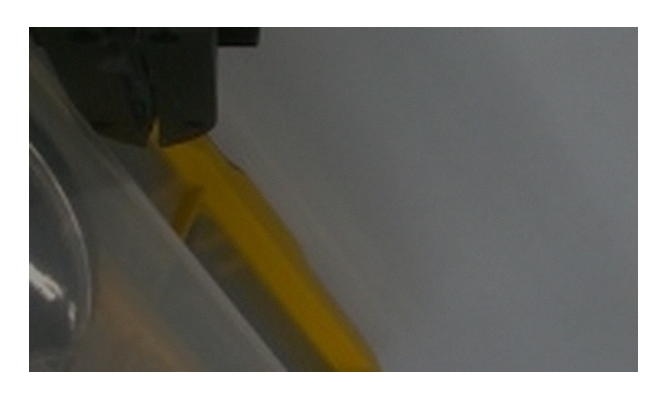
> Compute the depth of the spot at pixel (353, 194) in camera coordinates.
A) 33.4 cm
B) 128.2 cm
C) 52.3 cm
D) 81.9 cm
A) 33.4 cm
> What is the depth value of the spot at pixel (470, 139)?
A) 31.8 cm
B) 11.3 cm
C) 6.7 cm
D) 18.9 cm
A) 31.8 cm
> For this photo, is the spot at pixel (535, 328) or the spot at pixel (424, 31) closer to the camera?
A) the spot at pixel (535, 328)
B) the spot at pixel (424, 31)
B) the spot at pixel (424, 31)
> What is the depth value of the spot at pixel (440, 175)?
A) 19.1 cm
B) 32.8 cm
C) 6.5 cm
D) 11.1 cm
B) 32.8 cm
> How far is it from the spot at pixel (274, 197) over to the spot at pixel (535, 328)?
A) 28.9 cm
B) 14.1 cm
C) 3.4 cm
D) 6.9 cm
B) 14.1 cm
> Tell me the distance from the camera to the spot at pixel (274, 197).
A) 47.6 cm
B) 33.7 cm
B) 33.7 cm
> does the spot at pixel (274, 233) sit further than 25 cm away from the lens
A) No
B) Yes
B) Yes
